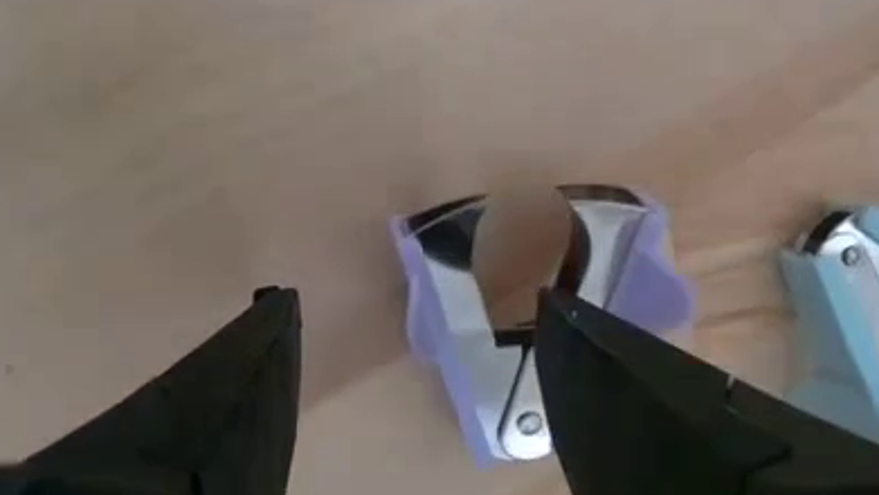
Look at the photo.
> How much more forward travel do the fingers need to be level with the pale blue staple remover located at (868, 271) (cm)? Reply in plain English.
The approach-axis offset between the TCP and the pale blue staple remover located at (868, 271) is 4.1 centimeters.
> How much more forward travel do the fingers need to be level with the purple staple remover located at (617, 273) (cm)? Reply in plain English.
The approach-axis offset between the TCP and the purple staple remover located at (617, 273) is 1.2 centimeters.
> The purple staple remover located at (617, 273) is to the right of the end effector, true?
Yes.
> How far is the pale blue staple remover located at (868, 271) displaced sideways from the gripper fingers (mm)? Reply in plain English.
With respect to the gripper tips, the lateral displacement of the pale blue staple remover located at (868, 271) is 97 millimeters to the right.
